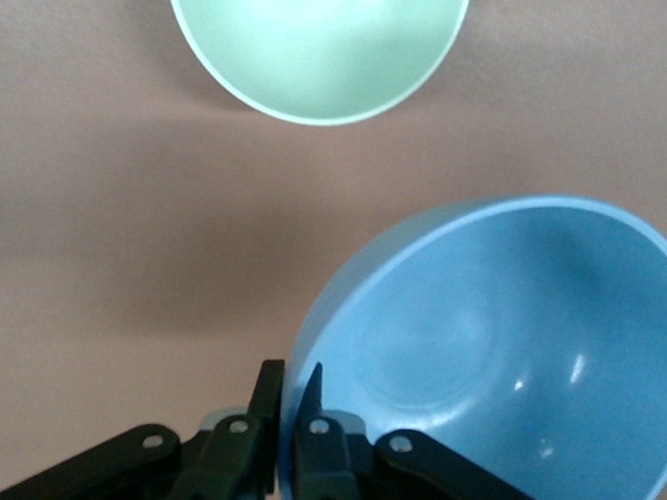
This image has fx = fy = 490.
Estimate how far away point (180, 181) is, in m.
0.286
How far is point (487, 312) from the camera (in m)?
0.191
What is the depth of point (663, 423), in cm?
15.8
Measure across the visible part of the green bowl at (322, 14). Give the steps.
True size: about 12.7 cm
Edge pixels: (177, 18), (462, 18)
Size in pixels = 462 - 177 = 285 px
